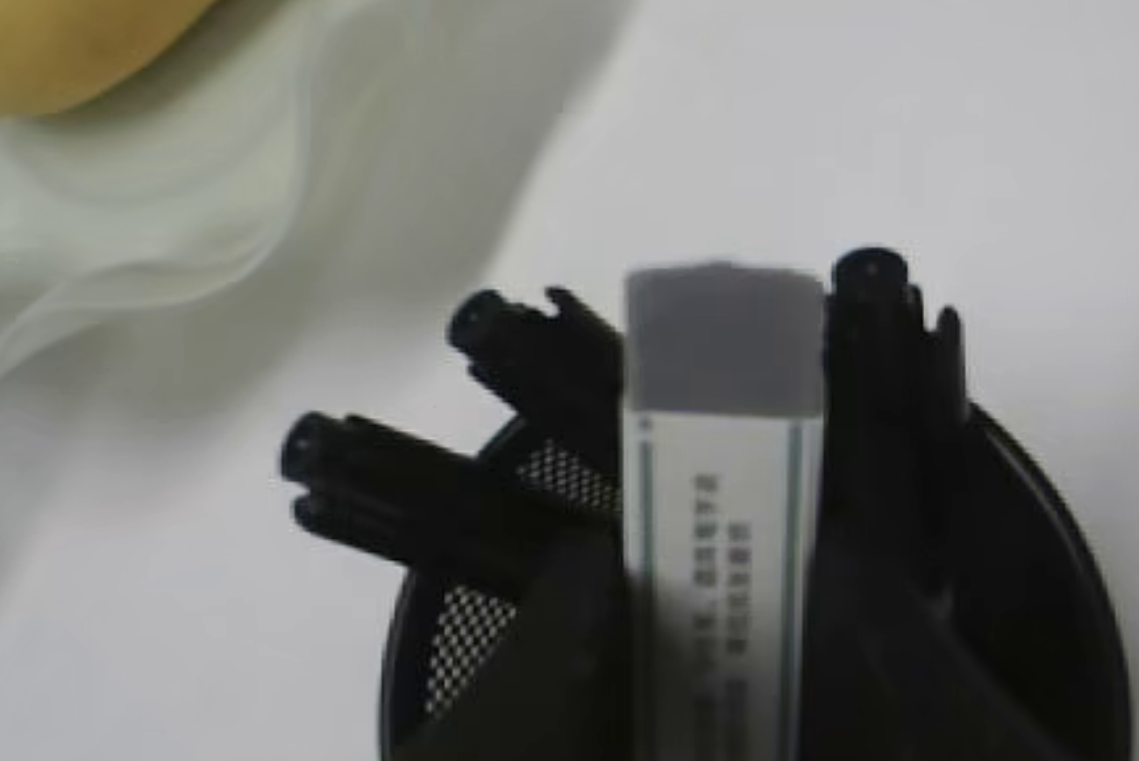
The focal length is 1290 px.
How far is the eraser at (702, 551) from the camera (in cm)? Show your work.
True size: about 1.5 cm
Opposite edges: (624, 551), (808, 551)
Size in pixels = 808 - 624 = 184 px
Depth = focal length * true size / size in pixels = 1290 * 1.5 / 184 = 10.5 cm
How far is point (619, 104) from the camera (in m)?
0.268
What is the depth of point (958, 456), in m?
0.137
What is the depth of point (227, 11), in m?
0.309
